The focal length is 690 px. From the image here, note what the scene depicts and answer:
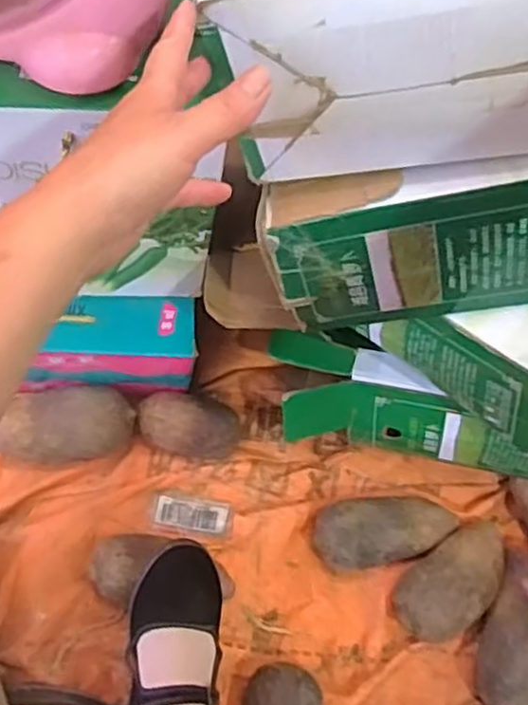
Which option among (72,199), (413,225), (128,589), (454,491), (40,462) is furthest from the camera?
(454,491)

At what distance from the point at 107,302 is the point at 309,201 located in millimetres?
267

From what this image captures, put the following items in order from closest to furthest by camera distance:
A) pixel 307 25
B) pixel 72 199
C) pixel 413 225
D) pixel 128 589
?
1. pixel 72 199
2. pixel 307 25
3. pixel 413 225
4. pixel 128 589

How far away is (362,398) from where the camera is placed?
0.720 m

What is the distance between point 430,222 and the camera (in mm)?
477

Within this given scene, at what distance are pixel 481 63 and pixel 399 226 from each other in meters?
0.120

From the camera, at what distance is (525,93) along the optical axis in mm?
401

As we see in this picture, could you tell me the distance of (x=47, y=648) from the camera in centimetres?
66.0

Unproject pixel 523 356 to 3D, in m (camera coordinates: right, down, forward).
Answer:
(0.193, 0.002, 0.537)

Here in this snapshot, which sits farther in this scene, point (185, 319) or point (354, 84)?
point (185, 319)

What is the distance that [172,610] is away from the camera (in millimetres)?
644

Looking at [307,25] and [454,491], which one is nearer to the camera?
[307,25]

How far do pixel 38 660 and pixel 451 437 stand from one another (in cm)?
46.4

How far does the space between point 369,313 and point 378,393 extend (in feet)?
0.551

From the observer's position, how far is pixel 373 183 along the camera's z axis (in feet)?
1.558

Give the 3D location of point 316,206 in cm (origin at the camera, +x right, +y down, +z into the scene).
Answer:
(3.5, -10.3, 48.4)

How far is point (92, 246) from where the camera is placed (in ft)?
0.967

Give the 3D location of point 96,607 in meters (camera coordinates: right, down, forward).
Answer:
(-0.173, 0.261, 0.699)

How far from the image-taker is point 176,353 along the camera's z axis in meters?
0.675

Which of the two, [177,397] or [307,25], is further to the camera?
[177,397]

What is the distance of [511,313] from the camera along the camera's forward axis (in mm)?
561

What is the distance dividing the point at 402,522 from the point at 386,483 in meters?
0.073

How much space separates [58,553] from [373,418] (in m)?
0.353
